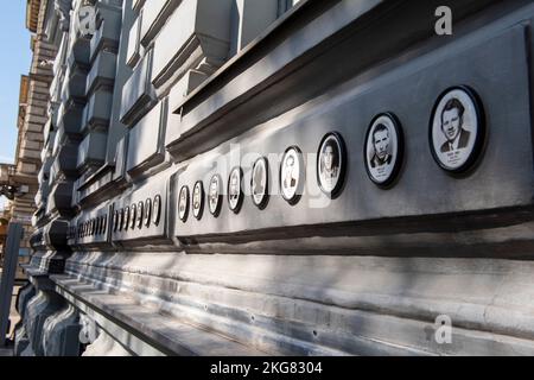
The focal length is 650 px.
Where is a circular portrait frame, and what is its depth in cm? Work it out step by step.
Pixel: (463, 132)
Edge pixels: (457, 173), (463, 84)
Span in pixels = √((463 - 457)² + (173 - 84)²) = 89 px
Physical span ≈ 16.6 cm
Distance = focal length · physical span / span in pixels = 650 · 16.6 / 89 = 121.2 cm
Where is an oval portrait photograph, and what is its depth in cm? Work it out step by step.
Pixel: (457, 130)
Edge pixels: (453, 172), (459, 87)
Span in pixels = √((459 - 453)² + (172 - 87)²) = 85 px
Physical span ≈ 16.4 cm
Distance = focal length · physical span / span in pixels = 650 · 16.4 / 85 = 125.4 cm
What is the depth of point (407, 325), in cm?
133.2
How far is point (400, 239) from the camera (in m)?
1.422
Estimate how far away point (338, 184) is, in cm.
156.6
